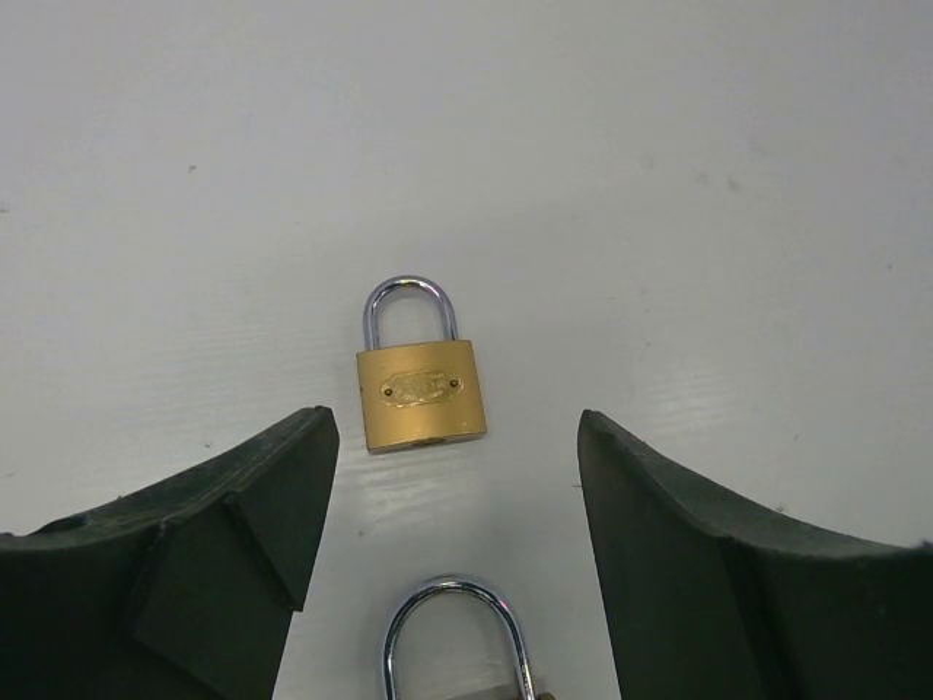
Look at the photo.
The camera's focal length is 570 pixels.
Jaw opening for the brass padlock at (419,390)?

4.7cm.

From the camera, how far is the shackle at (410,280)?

25.1cm.

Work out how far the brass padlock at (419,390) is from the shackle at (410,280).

5.2cm.

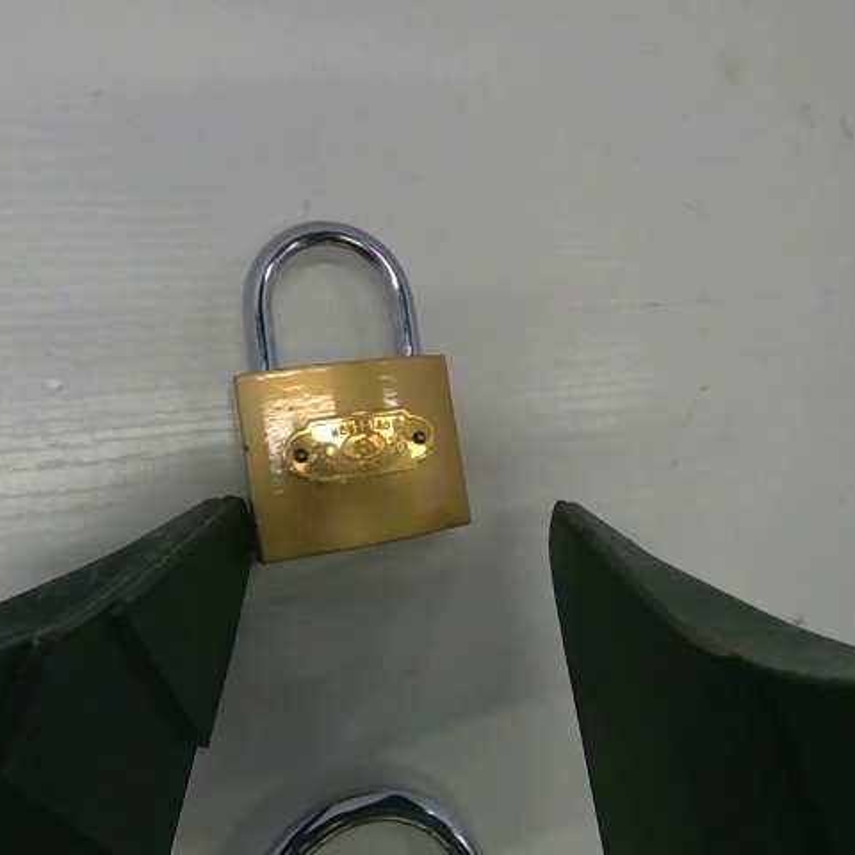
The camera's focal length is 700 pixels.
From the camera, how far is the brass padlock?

15.0cm.

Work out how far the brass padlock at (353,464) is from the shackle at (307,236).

5.5cm.

